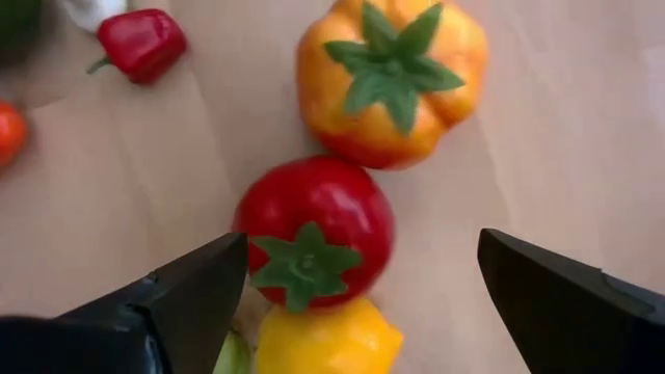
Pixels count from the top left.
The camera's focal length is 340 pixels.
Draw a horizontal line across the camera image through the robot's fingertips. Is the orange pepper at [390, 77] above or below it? above
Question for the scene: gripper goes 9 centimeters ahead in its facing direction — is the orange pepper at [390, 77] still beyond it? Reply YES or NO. NO
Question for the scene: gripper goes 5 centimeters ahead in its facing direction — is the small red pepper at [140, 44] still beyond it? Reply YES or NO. YES
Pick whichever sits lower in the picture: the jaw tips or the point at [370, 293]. the point at [370, 293]
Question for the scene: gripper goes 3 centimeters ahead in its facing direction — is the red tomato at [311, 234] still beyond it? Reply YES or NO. NO
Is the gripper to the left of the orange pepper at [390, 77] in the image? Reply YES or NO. YES
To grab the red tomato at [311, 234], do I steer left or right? left
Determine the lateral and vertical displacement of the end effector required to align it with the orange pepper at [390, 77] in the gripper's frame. right: 1.1 centimeters, up: 5.0 centimeters
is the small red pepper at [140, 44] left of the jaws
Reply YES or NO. YES
